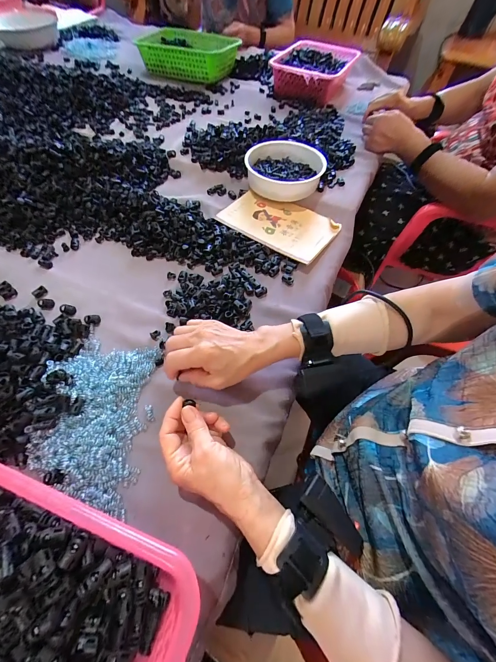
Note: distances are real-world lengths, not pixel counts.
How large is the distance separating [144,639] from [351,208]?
67.8 cm

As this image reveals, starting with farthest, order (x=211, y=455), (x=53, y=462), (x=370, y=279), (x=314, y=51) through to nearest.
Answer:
(x=314, y=51) → (x=370, y=279) → (x=53, y=462) → (x=211, y=455)

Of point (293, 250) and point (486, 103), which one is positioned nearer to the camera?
point (293, 250)

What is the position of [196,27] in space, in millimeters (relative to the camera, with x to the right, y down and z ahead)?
(-280, -1655, 1489)

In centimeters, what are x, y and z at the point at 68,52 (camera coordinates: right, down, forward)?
(-64.1, -99.2, 97.6)

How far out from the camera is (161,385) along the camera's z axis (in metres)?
0.357

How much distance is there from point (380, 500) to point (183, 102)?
1.048 m

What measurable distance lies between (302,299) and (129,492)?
0.349 m

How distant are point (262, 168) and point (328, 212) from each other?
0.173 m

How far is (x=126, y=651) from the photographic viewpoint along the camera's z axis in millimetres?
224

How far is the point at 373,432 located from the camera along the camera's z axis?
0.302 meters

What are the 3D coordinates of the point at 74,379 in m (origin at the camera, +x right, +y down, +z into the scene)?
(-0.216, 0.060, 0.341)

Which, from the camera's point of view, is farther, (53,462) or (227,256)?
(227,256)

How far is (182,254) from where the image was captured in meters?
0.478

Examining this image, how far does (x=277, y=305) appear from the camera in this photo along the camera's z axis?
439 mm

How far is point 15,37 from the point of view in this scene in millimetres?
962

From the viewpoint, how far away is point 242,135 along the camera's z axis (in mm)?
624

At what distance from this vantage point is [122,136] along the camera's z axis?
0.669m

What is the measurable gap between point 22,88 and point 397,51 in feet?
7.101

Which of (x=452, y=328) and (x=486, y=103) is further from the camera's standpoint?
(x=486, y=103)

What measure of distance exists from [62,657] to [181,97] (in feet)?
3.707

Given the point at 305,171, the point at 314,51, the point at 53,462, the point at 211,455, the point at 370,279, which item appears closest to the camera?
the point at 211,455

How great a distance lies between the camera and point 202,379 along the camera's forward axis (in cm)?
32.5
